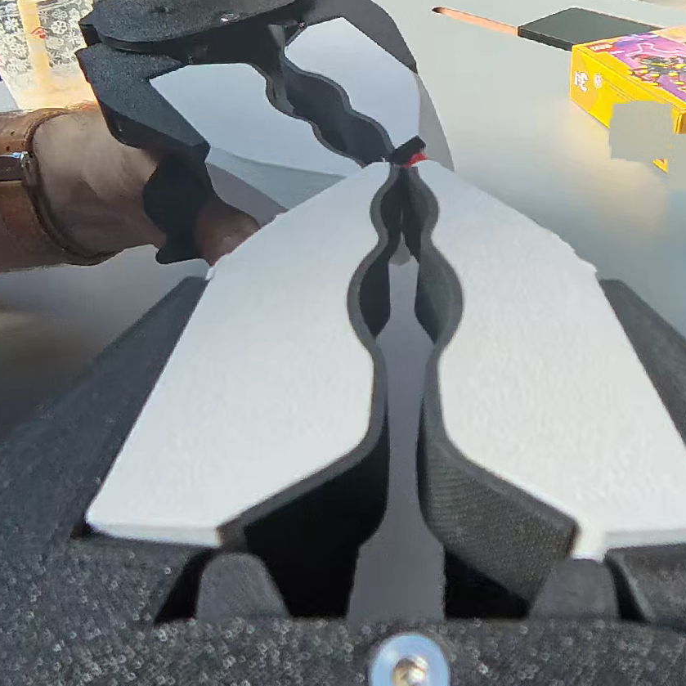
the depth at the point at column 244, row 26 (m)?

About 0.194 meters.

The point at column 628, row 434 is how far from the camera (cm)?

I'd estimate 7.3 centimeters.

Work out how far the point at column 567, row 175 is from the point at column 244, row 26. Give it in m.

Around 0.286 meters, point to point.

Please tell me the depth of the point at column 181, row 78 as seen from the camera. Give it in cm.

Maybe 18.1 centimeters.

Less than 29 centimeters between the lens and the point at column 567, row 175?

Nope

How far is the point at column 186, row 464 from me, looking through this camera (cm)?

About 7.4 centimeters.

